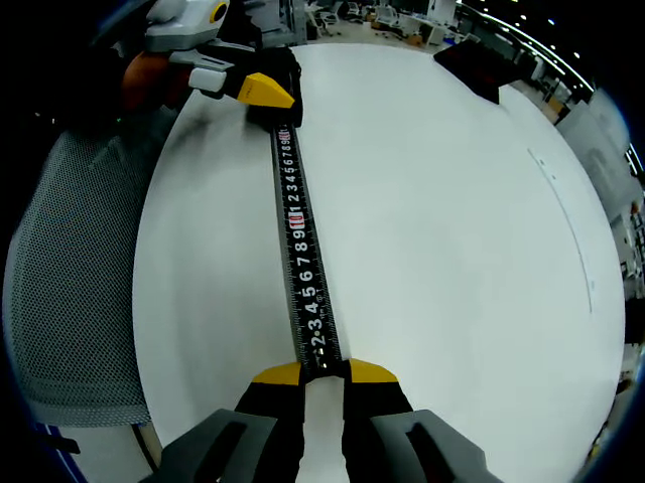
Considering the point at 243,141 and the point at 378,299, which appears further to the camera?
the point at 243,141

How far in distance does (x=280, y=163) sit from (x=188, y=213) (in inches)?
3.70

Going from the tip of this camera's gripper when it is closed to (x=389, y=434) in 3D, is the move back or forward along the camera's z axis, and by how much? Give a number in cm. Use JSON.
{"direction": "back", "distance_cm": 8.0}

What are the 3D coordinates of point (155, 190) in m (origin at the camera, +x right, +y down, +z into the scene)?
(-0.186, -0.072, 0.174)

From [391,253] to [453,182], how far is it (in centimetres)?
10.5

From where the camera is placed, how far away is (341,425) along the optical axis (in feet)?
0.356

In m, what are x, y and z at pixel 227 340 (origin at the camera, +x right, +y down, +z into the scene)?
(-0.067, 0.059, 0.128)

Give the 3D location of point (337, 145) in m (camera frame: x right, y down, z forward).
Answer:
(0.012, -0.104, 0.183)

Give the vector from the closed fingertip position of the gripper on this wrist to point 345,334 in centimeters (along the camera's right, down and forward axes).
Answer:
(0.9, -1.1, 0.5)

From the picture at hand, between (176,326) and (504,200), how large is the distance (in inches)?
13.17

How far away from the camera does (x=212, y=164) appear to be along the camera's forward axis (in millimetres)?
180

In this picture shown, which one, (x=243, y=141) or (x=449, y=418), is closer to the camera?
(x=449, y=418)

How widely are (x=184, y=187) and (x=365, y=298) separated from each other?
0.194m

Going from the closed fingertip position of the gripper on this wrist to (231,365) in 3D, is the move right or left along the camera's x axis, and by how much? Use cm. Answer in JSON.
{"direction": "left", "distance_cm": 6.7}

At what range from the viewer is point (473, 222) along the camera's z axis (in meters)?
0.157

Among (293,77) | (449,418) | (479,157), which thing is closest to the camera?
(449,418)

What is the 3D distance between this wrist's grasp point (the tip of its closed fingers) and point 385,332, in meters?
0.038

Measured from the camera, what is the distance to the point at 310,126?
7.62 inches

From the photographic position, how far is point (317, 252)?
0.423ft

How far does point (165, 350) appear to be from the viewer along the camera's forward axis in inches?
4.80

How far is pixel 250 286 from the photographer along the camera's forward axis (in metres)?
0.141

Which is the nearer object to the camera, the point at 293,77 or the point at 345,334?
the point at 345,334

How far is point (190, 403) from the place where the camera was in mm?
109

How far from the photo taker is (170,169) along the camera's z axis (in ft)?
0.601

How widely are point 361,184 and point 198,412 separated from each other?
8.85 inches

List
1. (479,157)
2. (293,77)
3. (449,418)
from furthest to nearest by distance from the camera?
1. (479,157)
2. (293,77)
3. (449,418)

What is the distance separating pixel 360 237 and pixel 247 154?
0.136 meters
